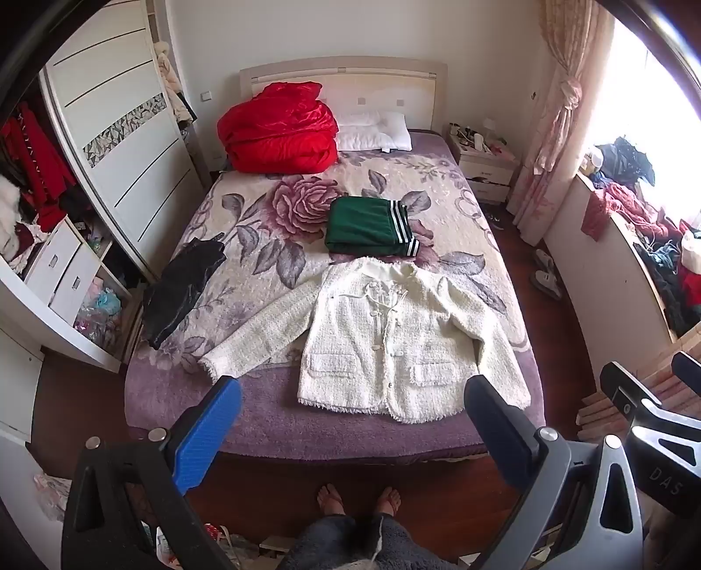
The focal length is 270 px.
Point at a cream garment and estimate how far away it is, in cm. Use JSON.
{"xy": [398, 341], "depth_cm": 87.2}
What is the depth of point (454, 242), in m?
1.195
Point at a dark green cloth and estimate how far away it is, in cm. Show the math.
Position in the image: (363, 226)
Edge pixels: (328, 223), (410, 229)
Span in pixels = sqrt((410 - 328)^2 + (229 - 223)^2) = 82 px
True span: about 35.2 cm
Distance = focal length * true span / span in pixels = 270 * 35.2 / 82 = 115.9 cm
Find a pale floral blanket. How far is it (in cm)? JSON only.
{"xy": [271, 220], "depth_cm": 129.2}
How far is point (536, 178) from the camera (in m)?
1.564
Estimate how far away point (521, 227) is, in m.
1.906
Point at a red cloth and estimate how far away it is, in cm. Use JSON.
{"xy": [283, 131], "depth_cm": 132.7}
